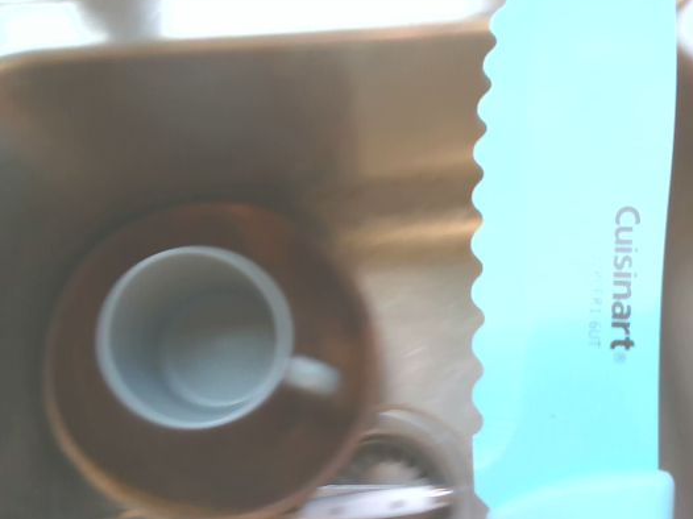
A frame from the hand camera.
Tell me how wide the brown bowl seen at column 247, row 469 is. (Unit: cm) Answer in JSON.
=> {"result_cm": 17.7}
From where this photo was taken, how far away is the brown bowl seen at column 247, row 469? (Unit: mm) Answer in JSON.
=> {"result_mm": 444}
